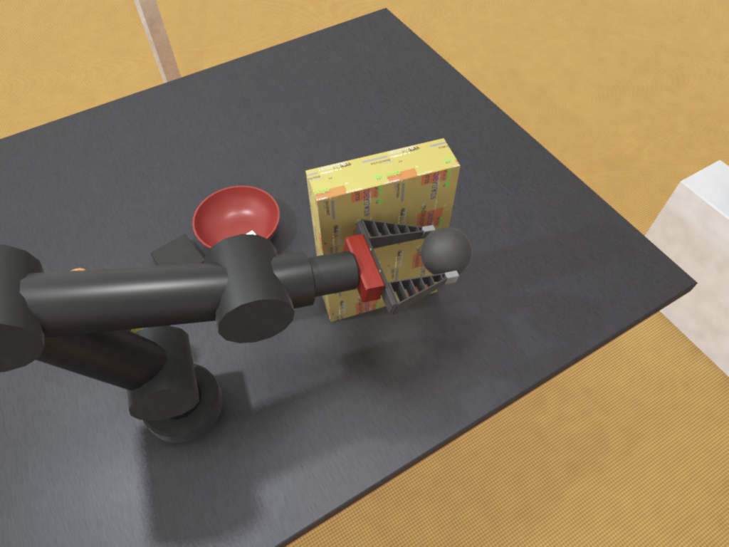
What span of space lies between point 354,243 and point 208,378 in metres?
0.32

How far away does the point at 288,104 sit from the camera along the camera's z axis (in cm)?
122.1

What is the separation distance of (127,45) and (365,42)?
2.05 metres

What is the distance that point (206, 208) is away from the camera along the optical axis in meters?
1.00

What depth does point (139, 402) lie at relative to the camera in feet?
2.23

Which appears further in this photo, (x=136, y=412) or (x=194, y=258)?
(x=194, y=258)

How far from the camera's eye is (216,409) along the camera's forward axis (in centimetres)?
79.8

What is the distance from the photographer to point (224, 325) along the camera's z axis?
0.60 m

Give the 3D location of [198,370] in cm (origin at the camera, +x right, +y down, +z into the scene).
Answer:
(-24.6, 14.3, 82.3)

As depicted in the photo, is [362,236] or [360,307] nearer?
[362,236]

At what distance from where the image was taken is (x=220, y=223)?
1018 millimetres

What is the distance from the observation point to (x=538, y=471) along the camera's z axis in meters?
1.64

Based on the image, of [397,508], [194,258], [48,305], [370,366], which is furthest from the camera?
[397,508]

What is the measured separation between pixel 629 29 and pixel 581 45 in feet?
1.04

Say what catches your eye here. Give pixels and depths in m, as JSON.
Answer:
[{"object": "ball", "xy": [446, 251], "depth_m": 0.690}]

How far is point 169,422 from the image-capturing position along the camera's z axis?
77.8 centimetres

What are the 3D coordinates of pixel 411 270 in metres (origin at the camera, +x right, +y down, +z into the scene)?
(0.072, -0.005, 0.858)

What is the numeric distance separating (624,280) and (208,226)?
73.7 centimetres
